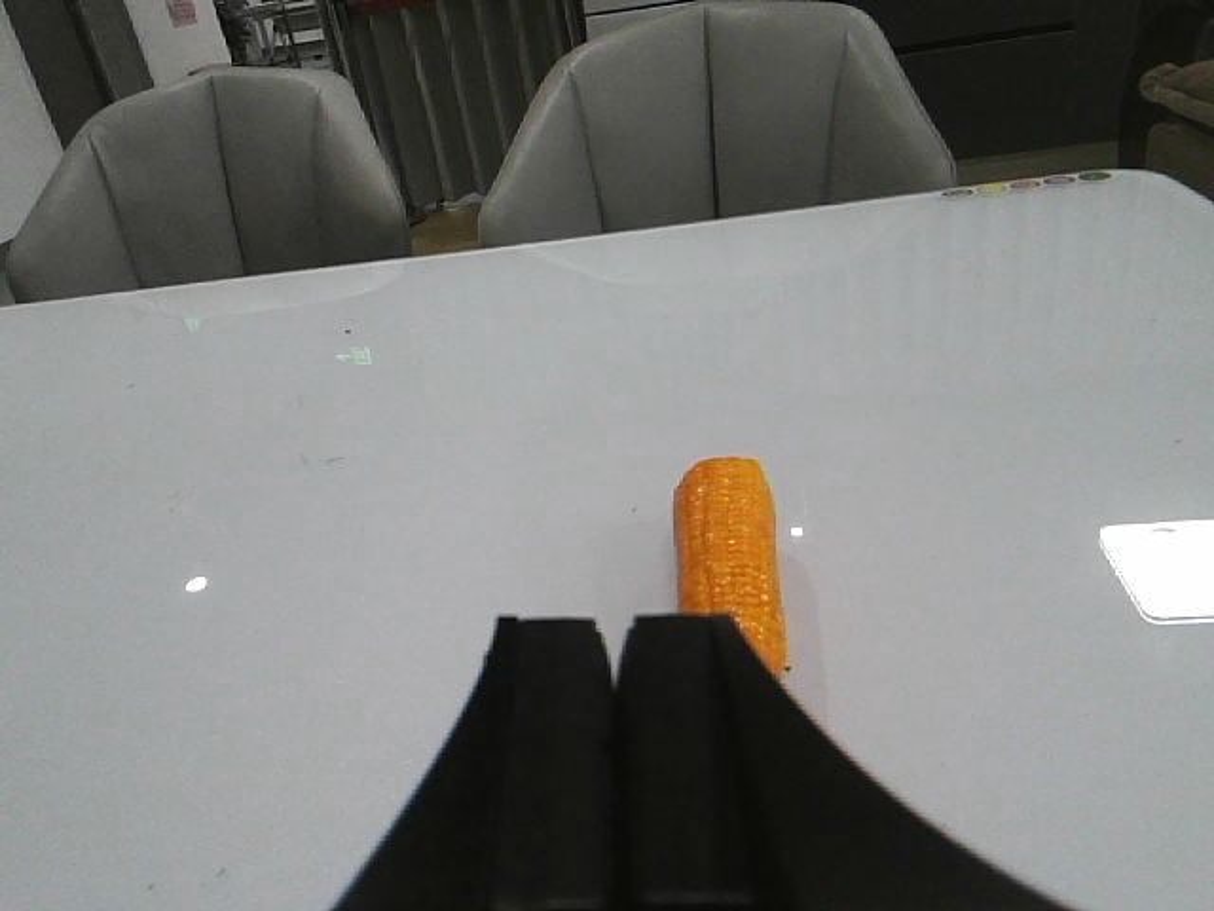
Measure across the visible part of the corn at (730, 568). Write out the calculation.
Real size ~ 4.0 cm
Endpoints: (677, 574), (781, 564)
Size in the image = sqrt((781 - 677)**2 + (574 - 564)**2) = 104 px
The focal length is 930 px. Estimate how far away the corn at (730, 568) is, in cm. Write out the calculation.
Distance = focal length * real size / size in the image = 930 * 4.0 / 104 = 35.8 cm
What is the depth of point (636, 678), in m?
0.10
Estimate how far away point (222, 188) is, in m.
1.20
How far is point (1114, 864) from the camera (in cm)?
26.7
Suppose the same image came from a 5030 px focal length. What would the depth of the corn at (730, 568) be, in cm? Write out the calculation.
Distance = focal length * real size / size in the image = 5030 * 4.0 / 104 = 193.5 cm
